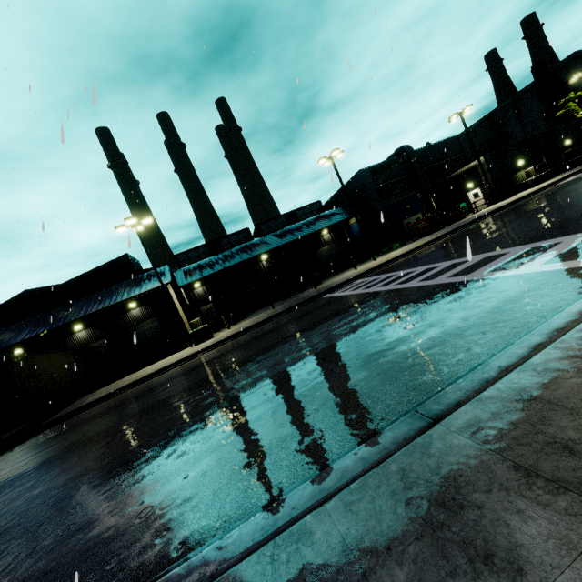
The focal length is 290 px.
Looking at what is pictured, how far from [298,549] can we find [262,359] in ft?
24.0

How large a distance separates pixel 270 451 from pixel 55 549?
317 centimetres

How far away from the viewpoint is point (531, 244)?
8812 mm

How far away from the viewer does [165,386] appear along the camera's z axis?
12.2 meters

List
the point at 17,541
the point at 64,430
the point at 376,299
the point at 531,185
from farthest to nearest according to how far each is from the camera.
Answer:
the point at 531,185 → the point at 64,430 → the point at 376,299 → the point at 17,541

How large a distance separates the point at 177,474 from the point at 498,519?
14.1 ft

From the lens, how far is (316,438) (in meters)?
3.80

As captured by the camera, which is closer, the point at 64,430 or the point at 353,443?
the point at 353,443

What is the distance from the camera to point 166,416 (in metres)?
7.79

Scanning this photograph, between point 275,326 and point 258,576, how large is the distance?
43.9 feet

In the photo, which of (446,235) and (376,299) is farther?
(446,235)

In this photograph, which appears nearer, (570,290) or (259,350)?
(570,290)

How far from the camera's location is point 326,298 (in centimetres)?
1706

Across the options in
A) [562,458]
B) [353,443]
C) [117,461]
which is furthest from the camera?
[117,461]

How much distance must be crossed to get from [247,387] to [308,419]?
3.10 meters

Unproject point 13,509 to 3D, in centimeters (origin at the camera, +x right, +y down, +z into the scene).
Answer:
(-572, 451, 600)

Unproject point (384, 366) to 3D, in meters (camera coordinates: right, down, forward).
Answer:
(1.61, 1.30, 5.04)

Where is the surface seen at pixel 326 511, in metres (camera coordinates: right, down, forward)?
(0.28, 1.74, 2.30)

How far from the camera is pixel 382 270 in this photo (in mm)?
18781

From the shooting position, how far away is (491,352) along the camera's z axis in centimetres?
400

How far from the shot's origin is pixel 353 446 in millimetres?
3232

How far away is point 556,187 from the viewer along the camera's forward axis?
22.0m

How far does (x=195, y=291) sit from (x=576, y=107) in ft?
169
